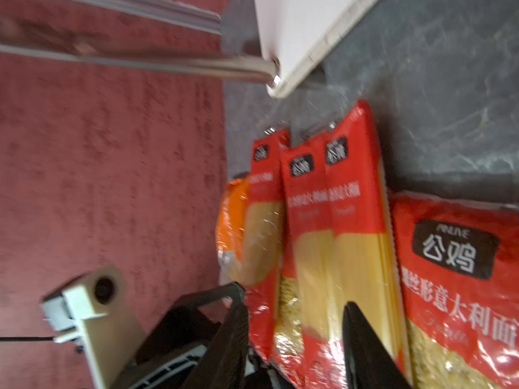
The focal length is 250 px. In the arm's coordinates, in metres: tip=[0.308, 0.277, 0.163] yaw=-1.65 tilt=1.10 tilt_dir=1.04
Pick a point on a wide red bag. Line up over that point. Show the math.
Wide red bag: pixel (499, 286)
Going straight down, the gripper lands at: (450, 257)
Gap right in the picture: about 0.026 m
Gap up in the picture: about -0.006 m
Picture right, in the arm's axes = (cos(yaw), sin(yaw)) = (cos(-1.65), sin(-1.65)) = (-0.079, -0.997)
Picture up, in the arm's axes = (-sin(yaw), cos(yaw)) = (0.997, -0.079)
Move = gap right * picture right + gap up * picture up = 0.026 * (-0.079, -0.997) + (-0.006) * (0.997, -0.079) = (-0.008, -0.025) m
Target = tip + move = (0.308, 0.277) + (-0.008, -0.025) = (0.300, 0.252) m
Length of the move = sqrt((-0.008)^2 + (-0.025)^2) = 0.026 m
Already lined up (within 0.02 m)? 0.026 >= 0.02, so no
